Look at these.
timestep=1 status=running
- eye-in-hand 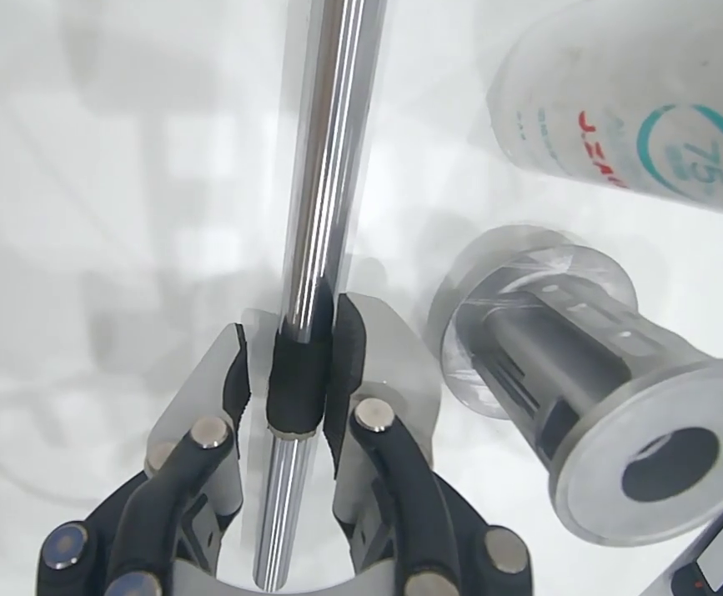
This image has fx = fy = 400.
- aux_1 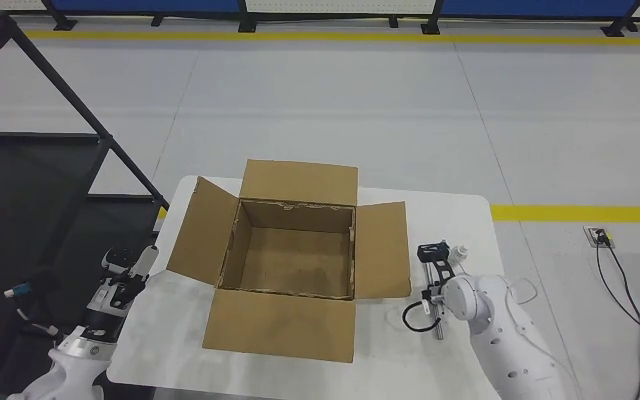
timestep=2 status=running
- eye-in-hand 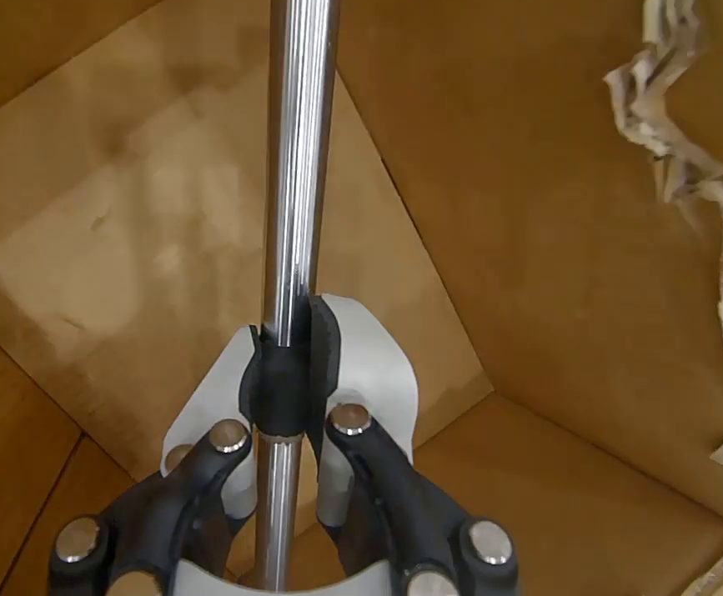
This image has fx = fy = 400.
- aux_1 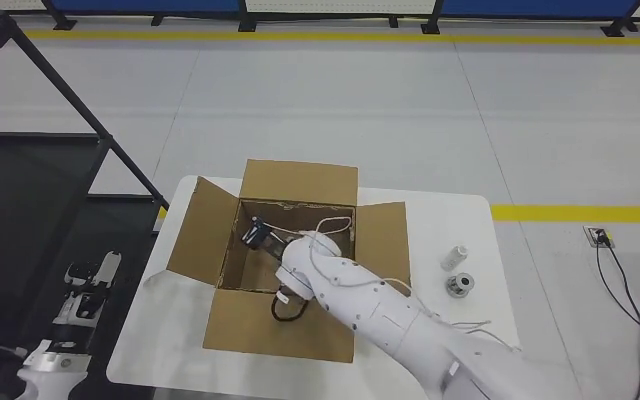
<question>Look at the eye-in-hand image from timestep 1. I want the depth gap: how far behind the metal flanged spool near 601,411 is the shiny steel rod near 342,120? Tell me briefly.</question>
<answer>My estimate is 2.5 centimetres.</answer>
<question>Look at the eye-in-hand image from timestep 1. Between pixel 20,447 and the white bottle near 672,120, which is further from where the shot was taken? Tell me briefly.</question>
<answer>Pixel 20,447 is the more distant one.</answer>
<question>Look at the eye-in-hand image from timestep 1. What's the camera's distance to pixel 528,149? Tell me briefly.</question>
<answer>It's 10.4 centimetres away.</answer>
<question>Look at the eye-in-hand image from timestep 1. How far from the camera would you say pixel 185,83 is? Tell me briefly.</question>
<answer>Somewhere near 10.1 centimetres.</answer>
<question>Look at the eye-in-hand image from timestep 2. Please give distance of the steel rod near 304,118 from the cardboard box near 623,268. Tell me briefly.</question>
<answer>I'd say 11.3 centimetres.</answer>
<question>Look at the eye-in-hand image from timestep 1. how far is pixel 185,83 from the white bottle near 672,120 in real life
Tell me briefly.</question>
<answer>Just about 10.3 centimetres.</answer>
